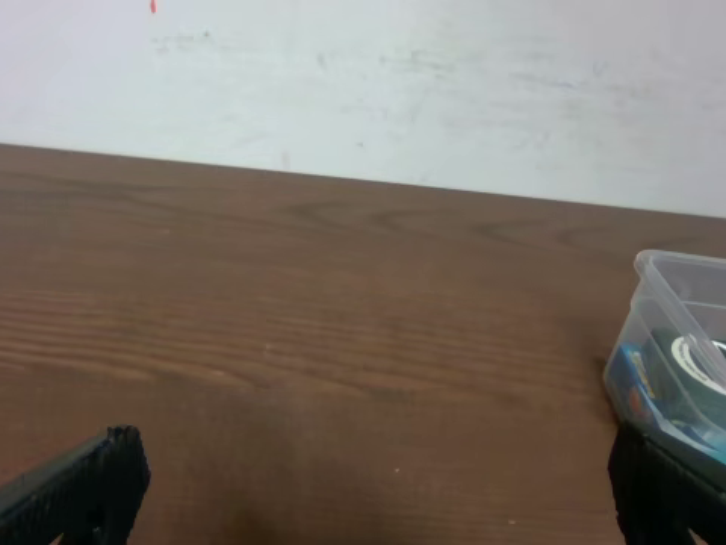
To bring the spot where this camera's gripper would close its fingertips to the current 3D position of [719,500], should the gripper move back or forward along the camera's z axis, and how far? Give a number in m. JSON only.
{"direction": "back", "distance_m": 0.030}

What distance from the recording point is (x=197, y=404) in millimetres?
297

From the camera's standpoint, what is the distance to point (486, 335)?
1.259 ft

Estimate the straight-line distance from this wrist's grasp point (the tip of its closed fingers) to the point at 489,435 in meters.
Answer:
0.233

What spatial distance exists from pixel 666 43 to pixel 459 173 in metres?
0.257

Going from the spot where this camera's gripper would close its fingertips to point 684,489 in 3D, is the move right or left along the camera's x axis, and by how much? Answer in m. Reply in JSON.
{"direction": "right", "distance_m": 0.048}

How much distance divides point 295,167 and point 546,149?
301 mm

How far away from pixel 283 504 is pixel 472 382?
0.154 m

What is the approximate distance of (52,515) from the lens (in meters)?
0.070

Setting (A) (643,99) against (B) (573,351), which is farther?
(A) (643,99)

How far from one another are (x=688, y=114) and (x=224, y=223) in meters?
0.537

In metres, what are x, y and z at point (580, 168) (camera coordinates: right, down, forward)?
(0.265, -0.127, 0.596)

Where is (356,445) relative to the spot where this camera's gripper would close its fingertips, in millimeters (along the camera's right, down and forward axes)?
(-4, 67, 191)

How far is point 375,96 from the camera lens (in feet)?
1.805

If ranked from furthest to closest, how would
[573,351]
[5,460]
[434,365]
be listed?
[573,351], [434,365], [5,460]

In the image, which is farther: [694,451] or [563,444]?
[563,444]

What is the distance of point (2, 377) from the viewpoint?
0.297 metres

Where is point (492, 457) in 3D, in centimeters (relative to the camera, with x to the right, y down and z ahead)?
(7.7, 11.0, 29.0)

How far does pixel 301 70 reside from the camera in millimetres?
536

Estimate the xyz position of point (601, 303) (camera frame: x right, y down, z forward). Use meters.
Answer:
(0.215, 0.028, 0.439)

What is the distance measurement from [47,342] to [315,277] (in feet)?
0.652

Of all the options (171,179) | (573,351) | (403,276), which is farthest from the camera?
(171,179)

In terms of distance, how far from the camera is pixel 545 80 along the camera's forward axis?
0.542 metres

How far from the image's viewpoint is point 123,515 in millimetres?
88

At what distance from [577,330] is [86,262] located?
40.7 centimetres

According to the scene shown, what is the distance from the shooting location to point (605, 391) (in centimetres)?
34.8

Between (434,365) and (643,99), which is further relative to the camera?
(643,99)
